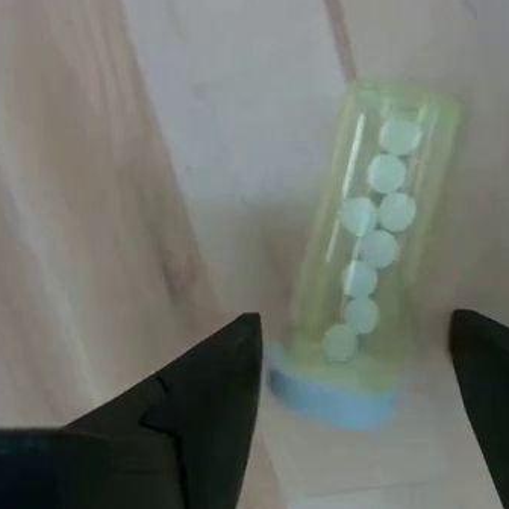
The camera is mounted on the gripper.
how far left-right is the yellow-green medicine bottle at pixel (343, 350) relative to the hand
left 0.3cm

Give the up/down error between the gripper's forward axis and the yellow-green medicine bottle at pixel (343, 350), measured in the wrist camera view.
down 0.3cm

